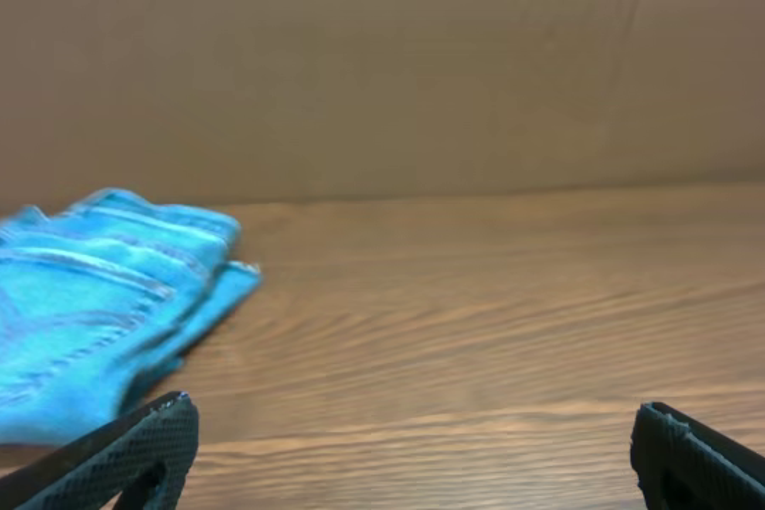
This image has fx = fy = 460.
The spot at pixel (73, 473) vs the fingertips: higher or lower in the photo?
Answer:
Lower
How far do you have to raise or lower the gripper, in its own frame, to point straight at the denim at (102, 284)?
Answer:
Down by 9.6 centimeters
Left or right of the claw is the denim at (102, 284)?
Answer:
Left
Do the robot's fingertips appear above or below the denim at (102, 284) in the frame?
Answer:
Below
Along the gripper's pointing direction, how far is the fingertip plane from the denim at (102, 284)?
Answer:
22.4 centimeters
